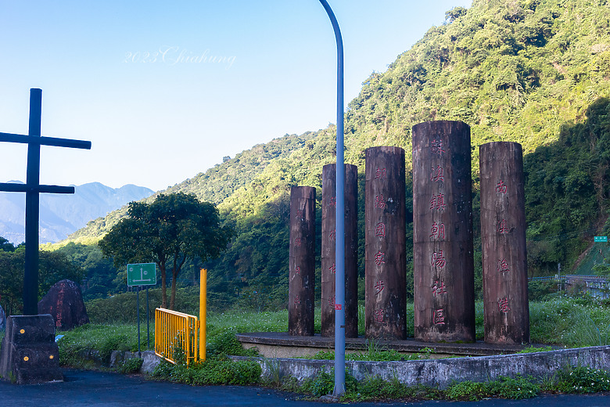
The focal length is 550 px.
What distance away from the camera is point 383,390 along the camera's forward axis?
8.27 m

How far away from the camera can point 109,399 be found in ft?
28.5

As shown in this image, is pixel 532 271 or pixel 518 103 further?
pixel 518 103

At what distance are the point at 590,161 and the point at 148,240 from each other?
3158 cm

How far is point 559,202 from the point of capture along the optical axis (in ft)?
135

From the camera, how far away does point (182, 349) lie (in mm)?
10984

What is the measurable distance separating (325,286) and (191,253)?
1634 cm

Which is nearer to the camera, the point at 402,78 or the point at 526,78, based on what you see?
the point at 526,78

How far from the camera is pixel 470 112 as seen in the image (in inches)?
2100

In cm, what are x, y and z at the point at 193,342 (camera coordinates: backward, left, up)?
(-1079, 218, -272)

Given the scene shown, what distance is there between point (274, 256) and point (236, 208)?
51.7 ft

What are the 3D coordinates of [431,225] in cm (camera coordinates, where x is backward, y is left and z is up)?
(-1110, -254, -45)

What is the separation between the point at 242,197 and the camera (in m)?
69.1

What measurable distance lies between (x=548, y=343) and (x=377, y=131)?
181 ft

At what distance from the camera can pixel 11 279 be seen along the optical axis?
111 ft

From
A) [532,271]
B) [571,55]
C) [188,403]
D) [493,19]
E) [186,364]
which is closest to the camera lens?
[188,403]

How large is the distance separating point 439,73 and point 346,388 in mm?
61418

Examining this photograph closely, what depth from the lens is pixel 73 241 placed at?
7719 cm

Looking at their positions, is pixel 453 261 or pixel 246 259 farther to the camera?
pixel 246 259

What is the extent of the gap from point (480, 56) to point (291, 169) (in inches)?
994

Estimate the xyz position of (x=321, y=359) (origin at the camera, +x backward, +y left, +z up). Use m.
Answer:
(-9.91, -0.30, -2.80)

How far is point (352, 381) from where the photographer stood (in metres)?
8.46

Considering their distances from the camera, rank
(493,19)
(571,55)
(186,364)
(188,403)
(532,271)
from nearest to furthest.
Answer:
(188,403), (186,364), (532,271), (571,55), (493,19)
